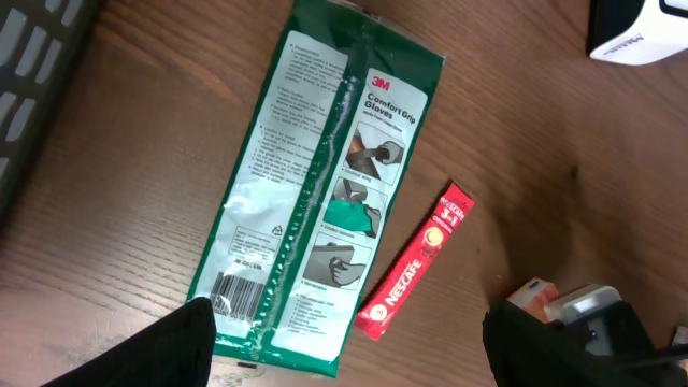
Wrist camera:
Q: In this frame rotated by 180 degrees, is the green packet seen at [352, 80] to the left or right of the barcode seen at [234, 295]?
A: left
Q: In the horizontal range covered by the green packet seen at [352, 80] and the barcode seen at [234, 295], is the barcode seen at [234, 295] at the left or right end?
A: left
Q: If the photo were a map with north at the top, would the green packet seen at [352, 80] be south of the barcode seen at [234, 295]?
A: no
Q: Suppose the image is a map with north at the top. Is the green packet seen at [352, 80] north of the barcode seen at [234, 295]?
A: yes
